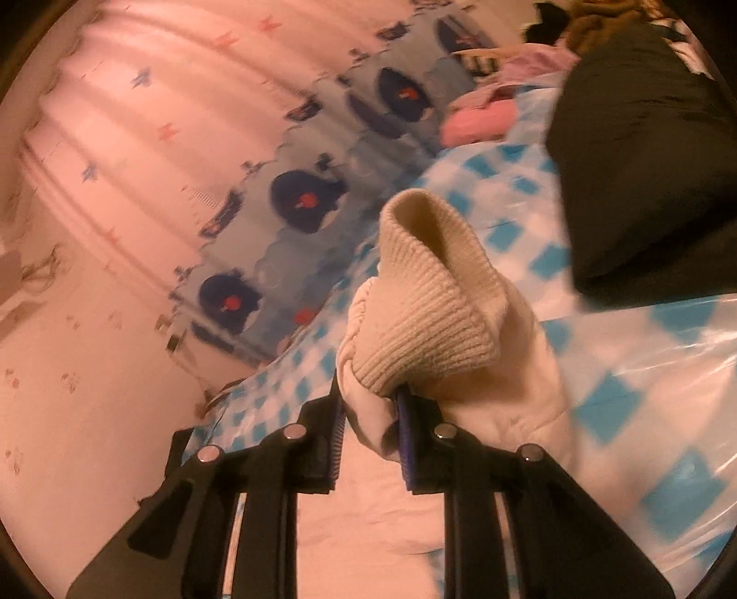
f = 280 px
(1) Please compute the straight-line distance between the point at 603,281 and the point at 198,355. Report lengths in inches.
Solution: That's roughly 51.4 inches.
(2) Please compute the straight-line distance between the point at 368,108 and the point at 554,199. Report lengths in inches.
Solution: That's roughly 25.4 inches.
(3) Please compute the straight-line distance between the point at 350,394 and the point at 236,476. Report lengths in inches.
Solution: That's roughly 2.1 inches.
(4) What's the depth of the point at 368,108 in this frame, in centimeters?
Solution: 69.3 centimeters, roughly.
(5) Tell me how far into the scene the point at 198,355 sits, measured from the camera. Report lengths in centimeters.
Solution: Its depth is about 106.6 centimeters.
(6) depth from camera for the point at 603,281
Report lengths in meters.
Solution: Maybe 0.190 meters.
